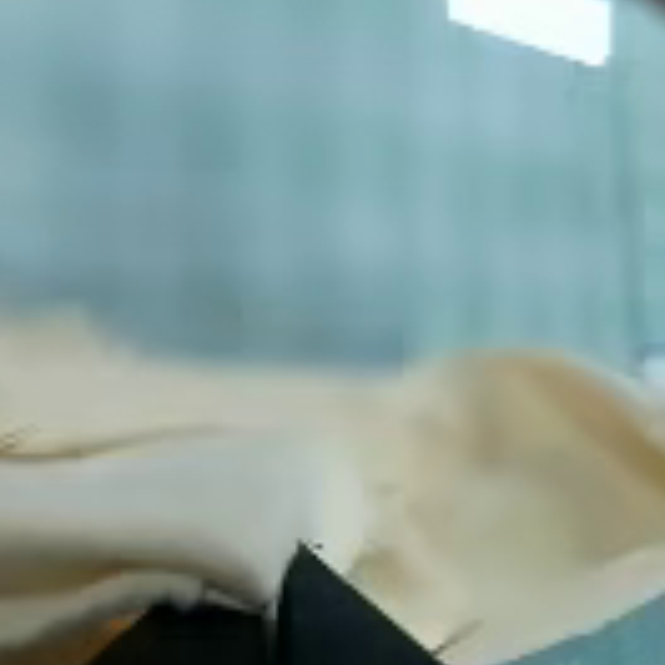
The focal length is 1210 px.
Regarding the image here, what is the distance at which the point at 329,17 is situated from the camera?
1.840 feet

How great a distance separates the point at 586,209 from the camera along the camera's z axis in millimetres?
759

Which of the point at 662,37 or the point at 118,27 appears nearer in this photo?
the point at 118,27

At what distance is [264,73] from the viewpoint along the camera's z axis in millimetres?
525

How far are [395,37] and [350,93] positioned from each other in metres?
0.047

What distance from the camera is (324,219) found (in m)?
0.546

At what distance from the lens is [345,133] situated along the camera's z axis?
0.569 metres

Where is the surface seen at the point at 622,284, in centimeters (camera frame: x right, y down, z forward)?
(18.5, -3.0, 78.4)

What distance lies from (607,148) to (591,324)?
0.123 meters

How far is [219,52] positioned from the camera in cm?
50.2

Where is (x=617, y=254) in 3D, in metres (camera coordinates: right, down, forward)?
(0.181, -0.050, 0.784)

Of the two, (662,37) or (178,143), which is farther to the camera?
(662,37)

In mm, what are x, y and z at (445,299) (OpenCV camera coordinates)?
(57, -16, 620)

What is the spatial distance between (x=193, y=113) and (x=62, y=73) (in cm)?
6.7

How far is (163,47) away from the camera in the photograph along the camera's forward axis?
0.475 meters

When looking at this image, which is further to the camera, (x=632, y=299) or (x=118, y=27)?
(x=632, y=299)

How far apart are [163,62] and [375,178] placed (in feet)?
0.470

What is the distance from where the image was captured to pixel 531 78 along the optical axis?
717mm

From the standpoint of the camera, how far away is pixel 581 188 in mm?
755

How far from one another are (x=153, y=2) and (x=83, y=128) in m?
0.070

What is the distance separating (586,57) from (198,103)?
37.5cm
